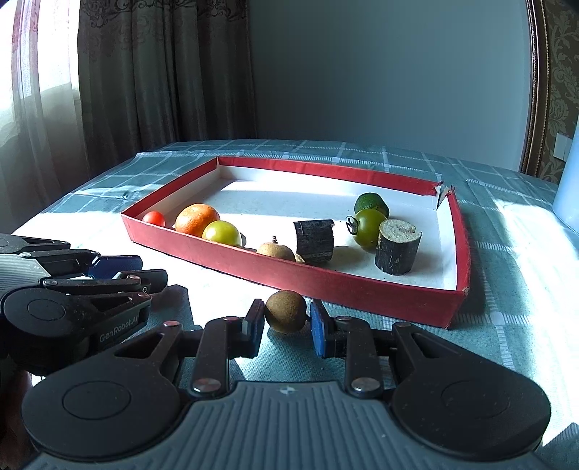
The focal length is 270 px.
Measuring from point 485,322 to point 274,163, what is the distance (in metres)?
0.31

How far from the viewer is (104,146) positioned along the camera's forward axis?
744mm

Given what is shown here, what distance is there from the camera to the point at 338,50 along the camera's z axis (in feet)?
2.96

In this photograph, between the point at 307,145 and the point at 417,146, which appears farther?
the point at 417,146

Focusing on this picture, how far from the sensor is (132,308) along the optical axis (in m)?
0.12

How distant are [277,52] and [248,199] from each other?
1.08 meters

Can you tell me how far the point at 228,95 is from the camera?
1.09 m

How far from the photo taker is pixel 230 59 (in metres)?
1.03

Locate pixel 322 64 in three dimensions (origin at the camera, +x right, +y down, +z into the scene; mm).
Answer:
(154, -752, 972)

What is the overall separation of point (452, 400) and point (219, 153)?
1.763 ft

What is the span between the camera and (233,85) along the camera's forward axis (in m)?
1.11

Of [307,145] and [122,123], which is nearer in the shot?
[307,145]

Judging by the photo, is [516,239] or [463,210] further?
[463,210]

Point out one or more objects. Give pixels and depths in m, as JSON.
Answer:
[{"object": "brown longan", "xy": [286, 311], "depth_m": 0.133}, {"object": "dark green tomato", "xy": [369, 224], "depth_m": 0.224}]

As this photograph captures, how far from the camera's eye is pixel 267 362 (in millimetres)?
152

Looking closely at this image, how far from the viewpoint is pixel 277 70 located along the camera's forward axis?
42.69 inches

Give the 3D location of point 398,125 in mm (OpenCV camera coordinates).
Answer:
(447, -460, 945)

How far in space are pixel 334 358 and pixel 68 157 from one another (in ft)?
3.09
